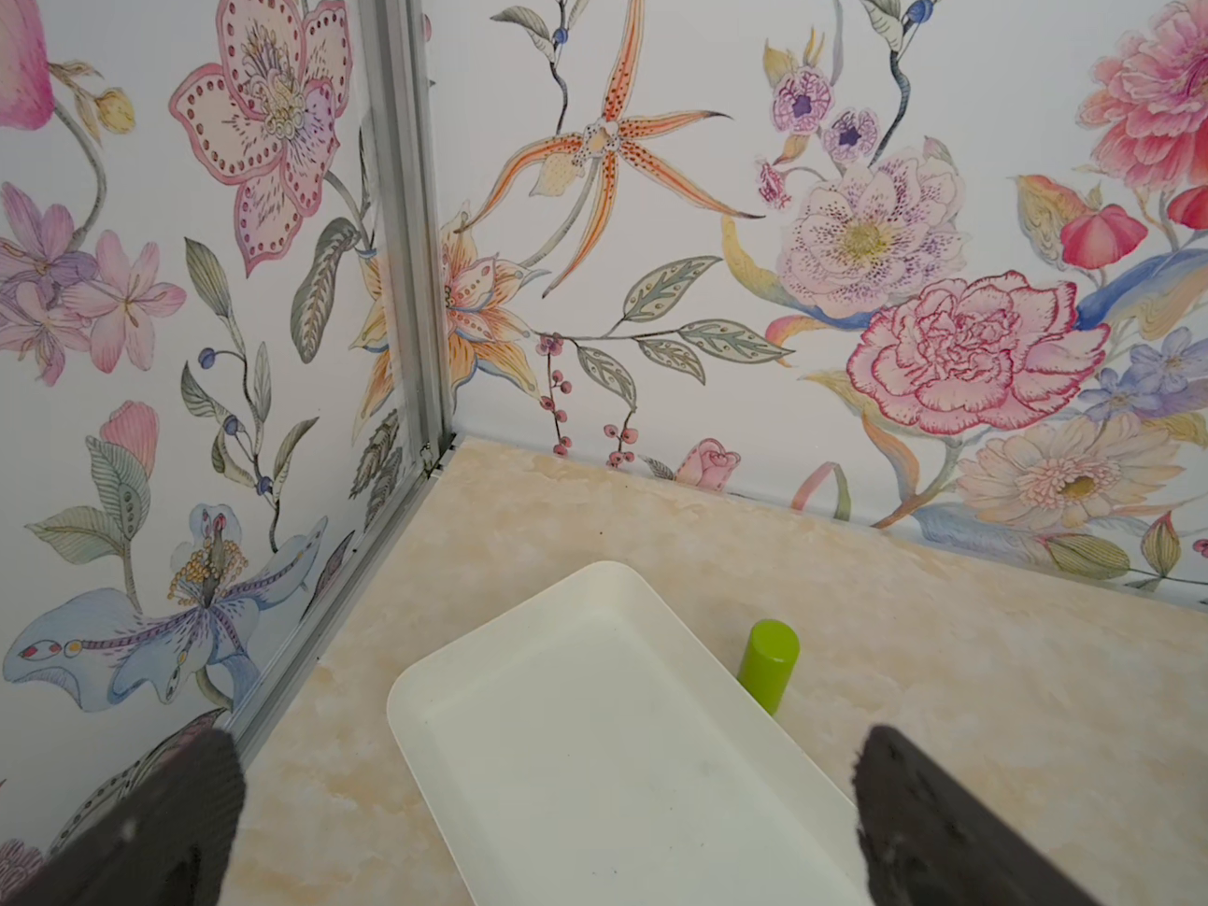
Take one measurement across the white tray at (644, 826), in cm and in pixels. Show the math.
Physical size ≈ 19.2 cm
Edges: (474, 900), (797, 746)
Size in the image = √((797 − 474)² + (900 − 746)²) = 358 px
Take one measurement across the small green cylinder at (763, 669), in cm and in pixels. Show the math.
Physical size ≈ 4.7 cm
Edges: (753, 697), (782, 623)
Size in the image = √((782 − 753)² + (697 − 623)²) = 79 px
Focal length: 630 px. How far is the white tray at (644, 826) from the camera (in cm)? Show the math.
Depth = focal length × physical size ÷ size in the image = 630 × 19.2 ÷ 358 = 33.8 cm
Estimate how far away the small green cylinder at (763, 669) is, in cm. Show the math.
Depth = focal length × physical size ÷ size in the image = 630 × 4.7 ÷ 79 = 37.5 cm
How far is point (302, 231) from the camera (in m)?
0.426
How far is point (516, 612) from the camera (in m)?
0.420
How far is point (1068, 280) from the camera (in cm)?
42.7
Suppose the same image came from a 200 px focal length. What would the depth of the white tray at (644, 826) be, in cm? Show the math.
Depth = focal length × physical size ÷ size in the image = 200 × 19.2 ÷ 358 = 10.7 cm
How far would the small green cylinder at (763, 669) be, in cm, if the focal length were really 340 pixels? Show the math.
Depth = focal length × physical size ÷ size in the image = 340 × 4.7 ÷ 79 = 20.2 cm
